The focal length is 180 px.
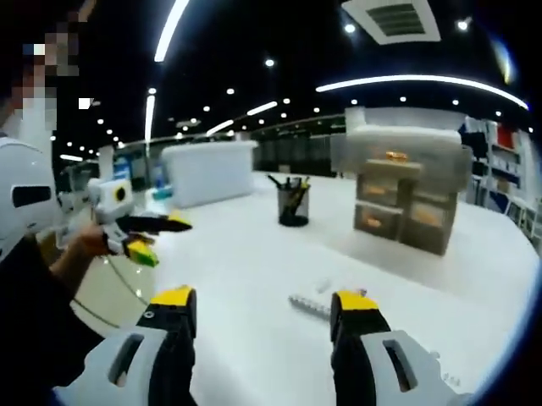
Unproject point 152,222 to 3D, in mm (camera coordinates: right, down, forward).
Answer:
(-200, 24, 273)

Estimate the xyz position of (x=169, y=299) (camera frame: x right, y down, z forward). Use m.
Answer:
(-0.054, 0.050, 0.081)

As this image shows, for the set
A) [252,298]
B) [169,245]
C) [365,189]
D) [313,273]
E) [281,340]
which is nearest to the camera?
[281,340]

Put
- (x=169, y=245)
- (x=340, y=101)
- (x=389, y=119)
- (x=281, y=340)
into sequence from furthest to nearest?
(x=340, y=101), (x=389, y=119), (x=169, y=245), (x=281, y=340)

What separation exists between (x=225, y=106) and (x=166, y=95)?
1.952m

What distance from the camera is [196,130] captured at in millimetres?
5426

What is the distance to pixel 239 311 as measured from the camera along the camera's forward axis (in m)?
0.192

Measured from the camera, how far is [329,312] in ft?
0.549

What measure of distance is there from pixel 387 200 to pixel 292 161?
5.281 metres

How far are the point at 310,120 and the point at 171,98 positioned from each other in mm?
4066

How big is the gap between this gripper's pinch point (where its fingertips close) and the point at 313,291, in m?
0.105

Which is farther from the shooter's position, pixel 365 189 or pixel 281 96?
pixel 281 96

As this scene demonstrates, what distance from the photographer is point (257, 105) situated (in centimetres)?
480.2

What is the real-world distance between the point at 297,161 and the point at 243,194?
4755 millimetres

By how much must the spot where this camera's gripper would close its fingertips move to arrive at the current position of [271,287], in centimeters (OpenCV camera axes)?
(-0.4, 5.4, 10.7)

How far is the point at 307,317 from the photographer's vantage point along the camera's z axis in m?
0.175

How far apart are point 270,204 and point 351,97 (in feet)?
17.156

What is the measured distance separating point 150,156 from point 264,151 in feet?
12.711

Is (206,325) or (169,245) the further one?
(169,245)

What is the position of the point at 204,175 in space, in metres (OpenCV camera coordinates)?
(-0.243, -0.133, 0.673)

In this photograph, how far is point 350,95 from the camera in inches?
154.12

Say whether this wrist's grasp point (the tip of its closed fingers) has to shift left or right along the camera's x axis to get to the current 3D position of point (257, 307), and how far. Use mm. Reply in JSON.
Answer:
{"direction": "left", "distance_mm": 21}

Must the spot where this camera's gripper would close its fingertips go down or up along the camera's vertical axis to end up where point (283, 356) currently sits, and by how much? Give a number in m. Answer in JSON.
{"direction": "down", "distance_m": 0.085}

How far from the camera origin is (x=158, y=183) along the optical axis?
1.159 meters

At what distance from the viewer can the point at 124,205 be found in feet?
0.784

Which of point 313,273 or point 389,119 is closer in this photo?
point 313,273

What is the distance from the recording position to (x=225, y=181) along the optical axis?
74.1 cm
